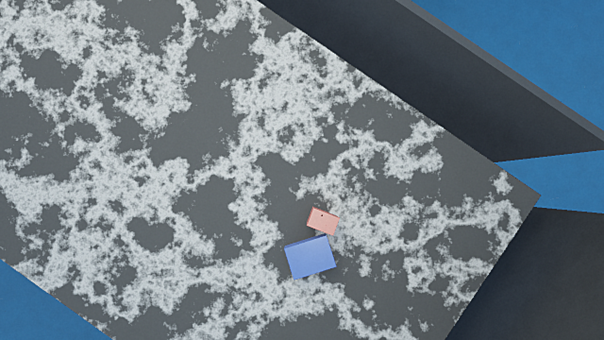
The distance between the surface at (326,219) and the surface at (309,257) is 0.10m.
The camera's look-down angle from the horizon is 88 deg.
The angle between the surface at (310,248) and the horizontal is 0 deg.
